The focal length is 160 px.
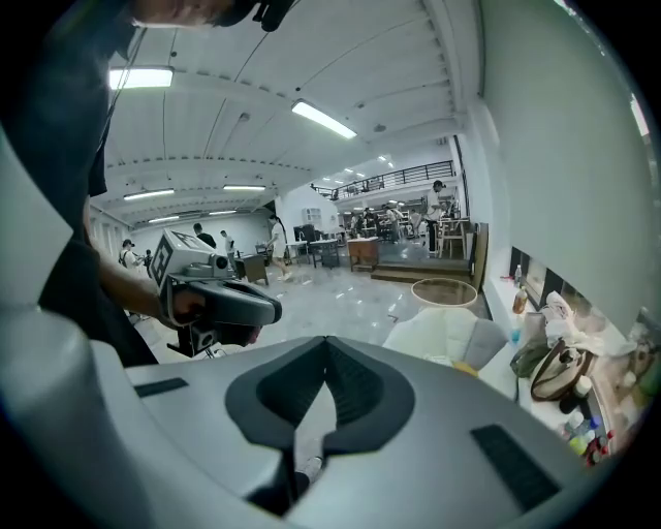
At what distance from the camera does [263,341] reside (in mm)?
1602

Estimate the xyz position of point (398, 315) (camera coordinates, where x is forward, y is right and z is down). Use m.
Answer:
(1.776, 0.860, 0.677)

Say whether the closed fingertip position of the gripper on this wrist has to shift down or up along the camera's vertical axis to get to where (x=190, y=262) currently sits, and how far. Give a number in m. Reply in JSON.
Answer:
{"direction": "up", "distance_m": 0.050}

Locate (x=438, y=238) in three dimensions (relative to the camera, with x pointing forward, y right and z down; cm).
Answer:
(280.9, 225.6, -46.0)

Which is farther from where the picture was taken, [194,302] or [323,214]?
[323,214]

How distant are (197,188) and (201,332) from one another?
5.470 meters

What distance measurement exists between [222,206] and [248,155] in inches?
120.05

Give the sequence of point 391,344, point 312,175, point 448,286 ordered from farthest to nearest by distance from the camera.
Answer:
point 312,175 → point 448,286 → point 391,344

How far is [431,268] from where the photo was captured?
101.13 inches

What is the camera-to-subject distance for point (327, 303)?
7.798 ft

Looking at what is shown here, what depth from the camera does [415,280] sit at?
8.347 feet

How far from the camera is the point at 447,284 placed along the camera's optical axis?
143.6cm

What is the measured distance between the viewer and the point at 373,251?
135.15 inches

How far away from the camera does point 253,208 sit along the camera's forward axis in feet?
17.657

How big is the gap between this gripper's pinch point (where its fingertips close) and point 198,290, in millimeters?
132

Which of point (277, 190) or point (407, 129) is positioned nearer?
point (407, 129)

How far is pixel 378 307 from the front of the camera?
204.8 centimetres

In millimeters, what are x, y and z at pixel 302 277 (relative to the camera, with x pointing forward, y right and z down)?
(3883, -654, 421)

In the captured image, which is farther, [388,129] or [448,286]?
[388,129]

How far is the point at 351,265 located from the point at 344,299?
5.216 feet

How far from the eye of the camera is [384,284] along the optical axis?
2.756 meters

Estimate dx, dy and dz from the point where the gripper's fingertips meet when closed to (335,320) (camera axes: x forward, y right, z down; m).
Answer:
(1.785, 0.094, 0.702)

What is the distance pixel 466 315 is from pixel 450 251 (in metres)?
2.377

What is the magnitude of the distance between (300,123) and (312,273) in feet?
10.813

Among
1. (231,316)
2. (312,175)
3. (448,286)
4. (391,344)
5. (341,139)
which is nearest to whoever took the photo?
(231,316)

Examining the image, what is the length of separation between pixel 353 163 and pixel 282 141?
173.1 cm

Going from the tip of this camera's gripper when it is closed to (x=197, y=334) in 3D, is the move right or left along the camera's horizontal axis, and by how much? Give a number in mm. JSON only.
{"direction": "left", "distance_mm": 153}
